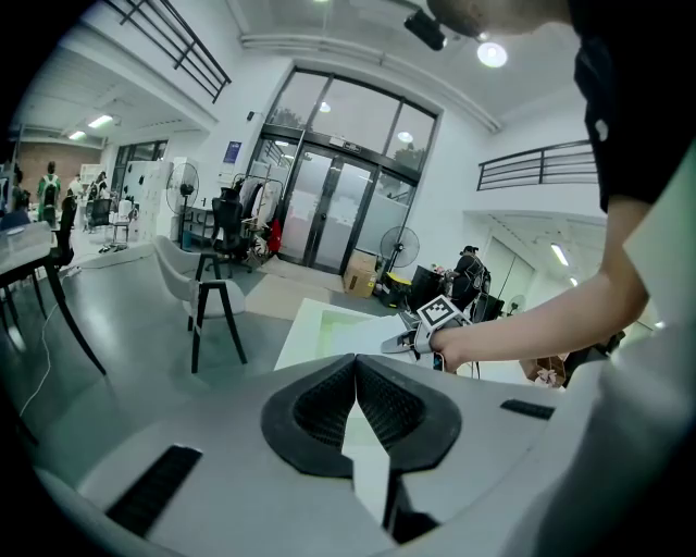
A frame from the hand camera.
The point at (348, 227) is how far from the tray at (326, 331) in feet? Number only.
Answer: 10.3
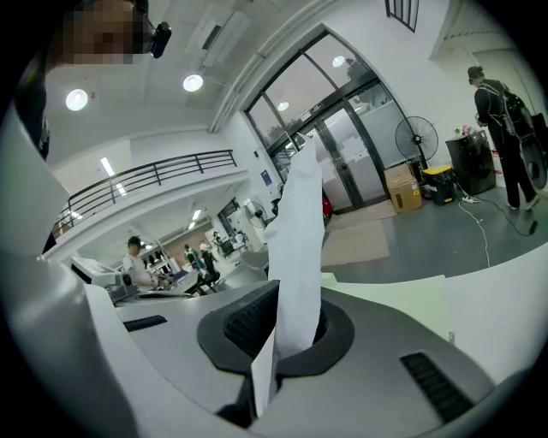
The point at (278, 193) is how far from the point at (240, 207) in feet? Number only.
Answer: 8.2
